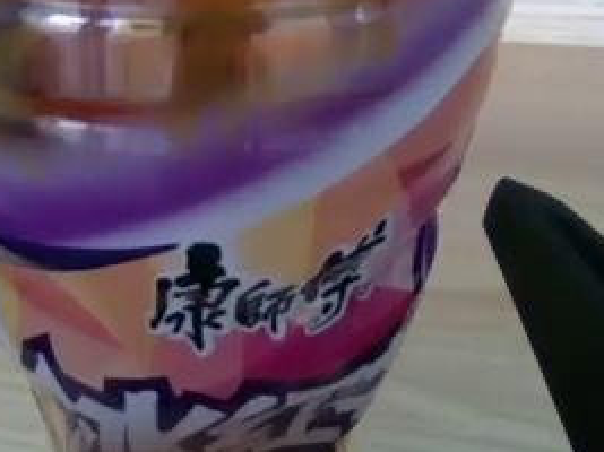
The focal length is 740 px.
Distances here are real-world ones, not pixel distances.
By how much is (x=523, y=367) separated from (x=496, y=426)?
2.6 centimetres

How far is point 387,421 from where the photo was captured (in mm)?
232

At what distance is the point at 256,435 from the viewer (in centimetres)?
8.0

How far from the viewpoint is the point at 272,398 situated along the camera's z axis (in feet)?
0.248

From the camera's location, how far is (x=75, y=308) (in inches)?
2.57

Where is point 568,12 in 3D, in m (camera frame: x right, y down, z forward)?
(0.134, -0.110, 0.417)

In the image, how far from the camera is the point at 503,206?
127 millimetres

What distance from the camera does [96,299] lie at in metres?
0.064

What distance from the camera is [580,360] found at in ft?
0.349

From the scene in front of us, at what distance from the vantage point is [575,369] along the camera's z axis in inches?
4.23

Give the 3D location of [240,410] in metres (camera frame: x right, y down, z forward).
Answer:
(-0.006, 0.019, 0.076)

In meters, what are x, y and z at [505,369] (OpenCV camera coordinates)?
(0.063, 0.046, 0.252)

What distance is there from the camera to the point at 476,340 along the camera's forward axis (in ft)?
0.853

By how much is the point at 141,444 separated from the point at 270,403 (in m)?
0.015
